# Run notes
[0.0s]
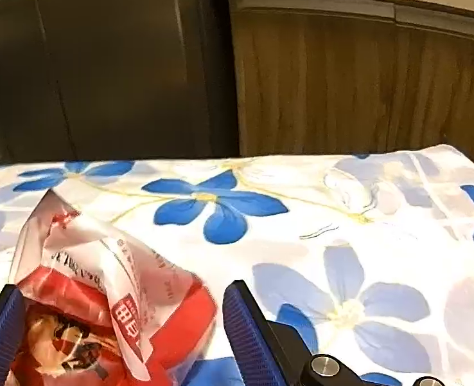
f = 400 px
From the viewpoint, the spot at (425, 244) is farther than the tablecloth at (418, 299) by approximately 4.0 cm.
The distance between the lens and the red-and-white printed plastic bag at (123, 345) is 9.6 cm.
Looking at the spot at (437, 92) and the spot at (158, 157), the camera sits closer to the spot at (437, 92).
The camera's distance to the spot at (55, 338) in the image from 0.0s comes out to 9.9 cm.
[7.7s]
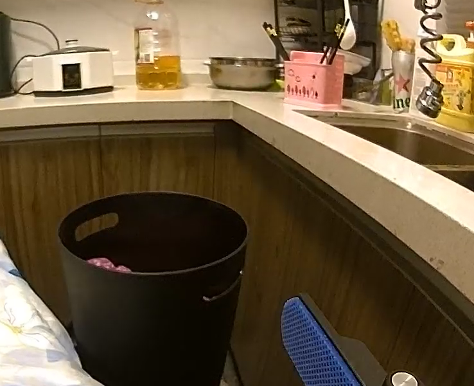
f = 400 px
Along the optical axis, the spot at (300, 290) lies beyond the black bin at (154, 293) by 30.4 cm.
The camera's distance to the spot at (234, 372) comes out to 107.7 cm.
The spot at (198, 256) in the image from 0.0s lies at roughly 21.0 cm from the camera.
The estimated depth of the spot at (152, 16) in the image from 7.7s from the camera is 115.8 cm.
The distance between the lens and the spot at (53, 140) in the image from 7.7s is 88.7 cm.
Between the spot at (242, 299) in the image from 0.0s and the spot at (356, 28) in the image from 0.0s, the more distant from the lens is the spot at (356, 28) in the image from 0.0s.
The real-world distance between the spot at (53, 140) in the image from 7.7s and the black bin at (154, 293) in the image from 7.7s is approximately 69.7 cm.
